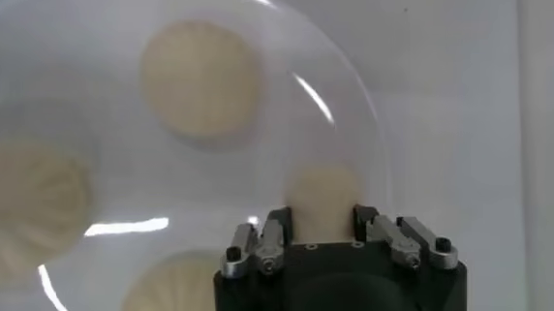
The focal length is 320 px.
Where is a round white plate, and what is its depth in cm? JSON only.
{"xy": [180, 188], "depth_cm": 23.4}
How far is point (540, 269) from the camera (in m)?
0.341
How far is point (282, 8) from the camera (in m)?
0.256
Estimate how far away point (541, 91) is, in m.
0.342
